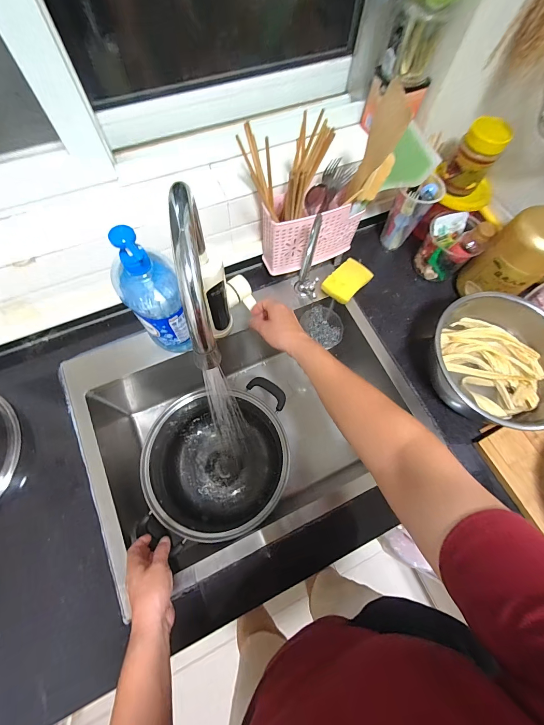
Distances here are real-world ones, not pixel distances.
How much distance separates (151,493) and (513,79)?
946 mm

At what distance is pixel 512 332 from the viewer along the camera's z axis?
58.7 centimetres

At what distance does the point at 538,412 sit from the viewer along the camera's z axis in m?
0.535

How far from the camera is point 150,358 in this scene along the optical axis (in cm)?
68.3

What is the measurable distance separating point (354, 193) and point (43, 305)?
1.976 ft

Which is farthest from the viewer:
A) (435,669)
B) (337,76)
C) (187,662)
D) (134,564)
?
(187,662)

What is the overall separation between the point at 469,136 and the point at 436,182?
0.080 metres

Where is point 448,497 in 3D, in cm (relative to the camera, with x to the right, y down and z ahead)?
(16.0, 12.3, 27.8)

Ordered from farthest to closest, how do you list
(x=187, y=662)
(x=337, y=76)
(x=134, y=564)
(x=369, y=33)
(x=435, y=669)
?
(x=187, y=662) → (x=337, y=76) → (x=369, y=33) → (x=134, y=564) → (x=435, y=669)

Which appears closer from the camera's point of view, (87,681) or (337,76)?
(87,681)

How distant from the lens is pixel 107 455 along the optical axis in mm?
556

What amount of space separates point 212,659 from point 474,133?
1497 millimetres

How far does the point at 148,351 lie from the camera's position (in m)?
0.681

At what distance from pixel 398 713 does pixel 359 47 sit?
84.7 cm

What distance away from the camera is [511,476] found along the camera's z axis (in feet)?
1.715

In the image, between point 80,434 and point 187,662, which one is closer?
point 80,434

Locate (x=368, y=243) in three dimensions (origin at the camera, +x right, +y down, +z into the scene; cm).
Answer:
(23.3, -28.8, 74.1)

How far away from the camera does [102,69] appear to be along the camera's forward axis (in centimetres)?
62.6

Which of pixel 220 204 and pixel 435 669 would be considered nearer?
pixel 435 669

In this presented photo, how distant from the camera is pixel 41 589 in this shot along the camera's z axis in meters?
0.464

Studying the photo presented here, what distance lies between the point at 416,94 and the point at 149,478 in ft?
2.694

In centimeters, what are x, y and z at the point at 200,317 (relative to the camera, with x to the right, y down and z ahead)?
(-6.4, -4.1, 27.6)

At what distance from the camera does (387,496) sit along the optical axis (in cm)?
32.7
